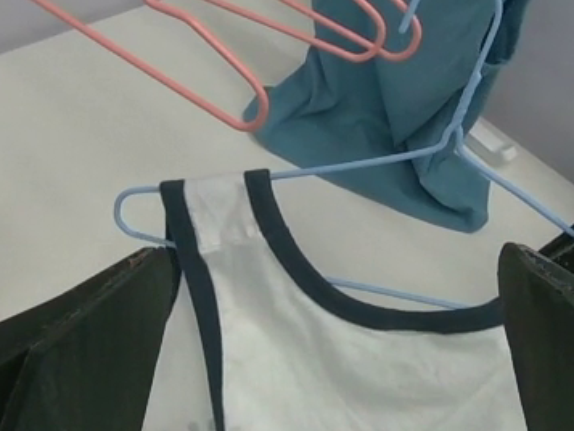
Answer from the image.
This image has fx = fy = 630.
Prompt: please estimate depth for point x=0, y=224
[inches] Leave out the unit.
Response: 25.0

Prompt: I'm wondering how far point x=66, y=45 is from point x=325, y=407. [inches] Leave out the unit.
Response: 23.6

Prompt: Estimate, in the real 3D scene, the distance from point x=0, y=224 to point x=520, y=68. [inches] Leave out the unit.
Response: 26.0

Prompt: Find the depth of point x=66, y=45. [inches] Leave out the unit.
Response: 31.9

